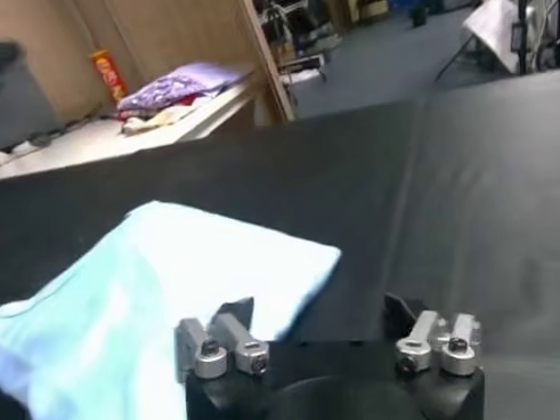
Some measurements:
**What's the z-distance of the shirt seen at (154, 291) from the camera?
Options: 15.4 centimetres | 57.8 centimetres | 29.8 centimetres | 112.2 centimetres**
29.8 centimetres

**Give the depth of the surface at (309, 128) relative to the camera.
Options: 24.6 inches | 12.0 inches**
24.6 inches

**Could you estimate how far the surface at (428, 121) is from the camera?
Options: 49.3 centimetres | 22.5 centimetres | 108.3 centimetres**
49.3 centimetres

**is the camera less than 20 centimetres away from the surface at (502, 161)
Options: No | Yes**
No

